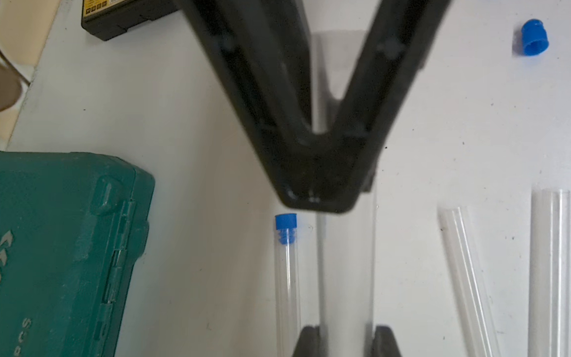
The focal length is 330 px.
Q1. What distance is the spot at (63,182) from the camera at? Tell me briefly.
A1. 292 millimetres or so.

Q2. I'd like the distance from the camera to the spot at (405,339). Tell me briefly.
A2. Close to 209 millimetres.

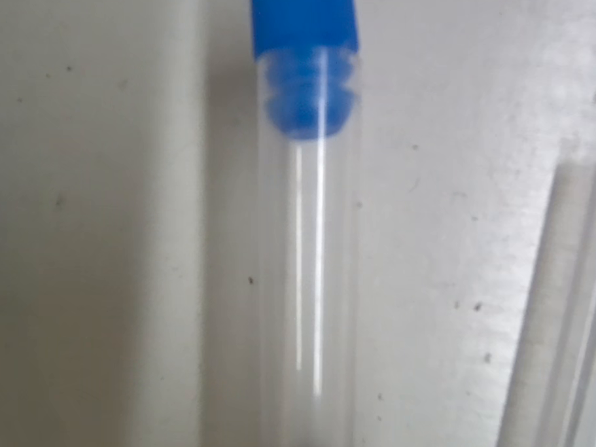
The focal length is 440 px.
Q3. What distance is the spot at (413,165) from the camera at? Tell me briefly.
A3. 87 millimetres or so.

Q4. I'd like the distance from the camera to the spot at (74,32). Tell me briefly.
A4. Close to 90 millimetres.

